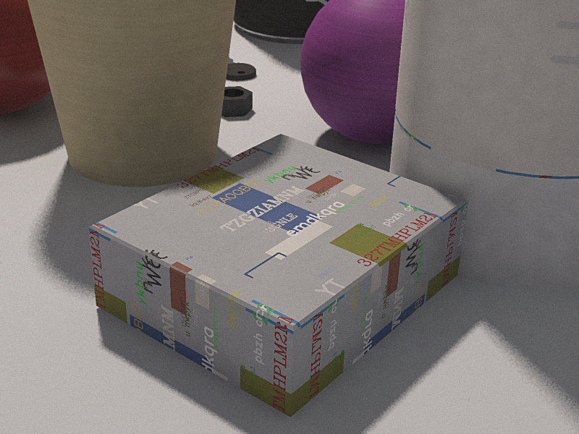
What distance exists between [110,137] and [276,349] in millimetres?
136

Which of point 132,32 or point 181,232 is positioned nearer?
point 181,232

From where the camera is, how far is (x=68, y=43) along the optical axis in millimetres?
302

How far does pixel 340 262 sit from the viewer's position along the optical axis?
0.776 ft

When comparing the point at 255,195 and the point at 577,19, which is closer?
the point at 577,19

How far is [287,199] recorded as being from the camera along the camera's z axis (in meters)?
0.27

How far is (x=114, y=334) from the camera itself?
0.25 m

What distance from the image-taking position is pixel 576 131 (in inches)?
9.93

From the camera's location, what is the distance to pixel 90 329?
0.26 m

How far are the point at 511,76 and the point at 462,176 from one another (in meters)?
0.04

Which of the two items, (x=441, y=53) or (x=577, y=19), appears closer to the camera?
(x=577, y=19)

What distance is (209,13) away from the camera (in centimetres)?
30.6

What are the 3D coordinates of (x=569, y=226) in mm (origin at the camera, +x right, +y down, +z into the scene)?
(86, 3, 269)

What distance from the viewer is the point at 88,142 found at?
12.82 inches

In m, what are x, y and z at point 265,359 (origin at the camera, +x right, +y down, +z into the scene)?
(-0.006, 0.036, 0.222)

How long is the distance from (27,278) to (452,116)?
5.62 inches

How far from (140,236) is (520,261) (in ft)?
0.39
